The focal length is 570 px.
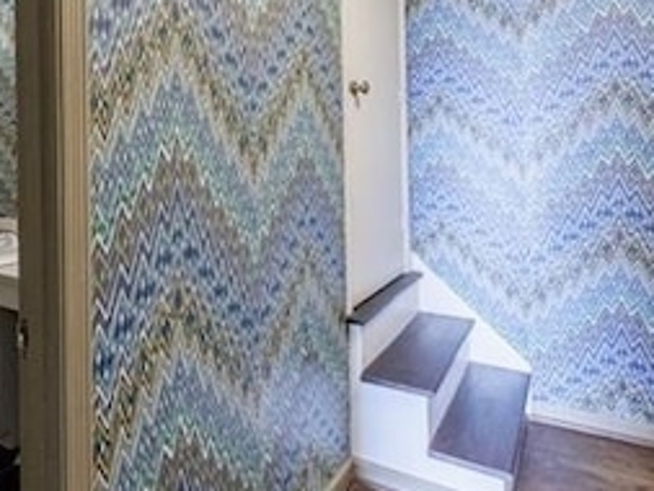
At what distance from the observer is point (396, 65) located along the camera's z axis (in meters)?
2.95

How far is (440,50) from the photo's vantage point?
2.98m

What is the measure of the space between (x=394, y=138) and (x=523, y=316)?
1013 millimetres

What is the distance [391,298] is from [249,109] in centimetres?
137

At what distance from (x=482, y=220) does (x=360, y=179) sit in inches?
33.8

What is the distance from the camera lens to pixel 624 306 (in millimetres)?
2906

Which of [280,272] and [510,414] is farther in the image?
[510,414]

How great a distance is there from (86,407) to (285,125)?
107 centimetres

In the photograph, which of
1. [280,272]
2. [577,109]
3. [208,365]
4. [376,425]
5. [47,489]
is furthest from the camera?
[577,109]

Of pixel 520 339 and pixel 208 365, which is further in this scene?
pixel 520 339

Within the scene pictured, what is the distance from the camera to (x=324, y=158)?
2.09 meters

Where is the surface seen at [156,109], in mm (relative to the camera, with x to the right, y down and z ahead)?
(-368, -292, 1138)

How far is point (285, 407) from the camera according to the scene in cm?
185

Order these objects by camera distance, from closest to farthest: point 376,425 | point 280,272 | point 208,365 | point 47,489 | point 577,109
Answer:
point 47,489
point 208,365
point 280,272
point 376,425
point 577,109

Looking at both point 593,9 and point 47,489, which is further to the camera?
point 593,9

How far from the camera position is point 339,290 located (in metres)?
2.27

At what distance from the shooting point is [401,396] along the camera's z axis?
90.1 inches

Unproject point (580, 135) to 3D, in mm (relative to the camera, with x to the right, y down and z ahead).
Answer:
(1056, -529, 2830)

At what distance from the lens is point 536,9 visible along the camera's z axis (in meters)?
2.78

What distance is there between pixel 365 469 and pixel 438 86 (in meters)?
1.80

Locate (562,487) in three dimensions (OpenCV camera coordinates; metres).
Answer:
(0.78, 0.83, 2.54)

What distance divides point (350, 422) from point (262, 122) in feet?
4.20

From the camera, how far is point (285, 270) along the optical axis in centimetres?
181
